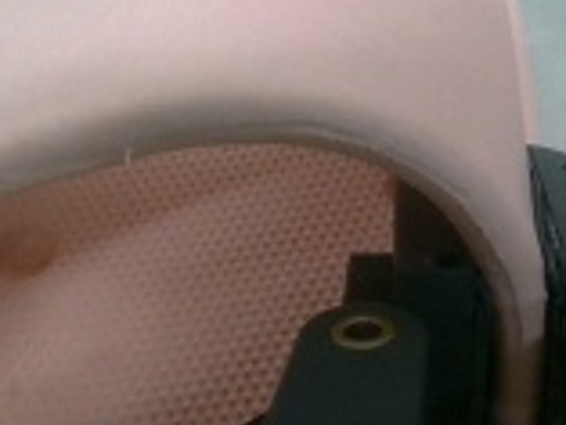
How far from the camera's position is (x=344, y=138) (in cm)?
7.8

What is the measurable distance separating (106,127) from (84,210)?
0.071 m

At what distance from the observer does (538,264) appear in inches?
3.22

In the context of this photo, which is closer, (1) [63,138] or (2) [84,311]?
(1) [63,138]

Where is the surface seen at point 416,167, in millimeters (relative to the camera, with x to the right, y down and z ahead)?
(14, -5, 78)

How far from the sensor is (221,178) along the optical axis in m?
0.147

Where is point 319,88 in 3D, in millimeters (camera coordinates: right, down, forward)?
(4, -12, 78)

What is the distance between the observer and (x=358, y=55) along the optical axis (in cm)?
8.4

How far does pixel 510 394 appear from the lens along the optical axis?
0.270 ft

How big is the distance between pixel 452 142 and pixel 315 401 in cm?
3.1

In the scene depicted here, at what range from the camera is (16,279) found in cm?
14.1

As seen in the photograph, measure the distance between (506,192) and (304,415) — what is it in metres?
0.033

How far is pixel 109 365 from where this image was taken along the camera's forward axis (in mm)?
137

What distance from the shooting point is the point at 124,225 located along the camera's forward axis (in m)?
0.146

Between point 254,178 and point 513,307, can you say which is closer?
point 513,307

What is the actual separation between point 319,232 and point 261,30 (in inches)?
2.36

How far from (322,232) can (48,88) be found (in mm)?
64

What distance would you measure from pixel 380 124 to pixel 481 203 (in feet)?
0.044

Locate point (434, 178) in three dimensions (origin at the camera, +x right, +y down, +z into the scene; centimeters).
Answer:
(1.5, -0.3, 7.8)

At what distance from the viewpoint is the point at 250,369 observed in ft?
0.434
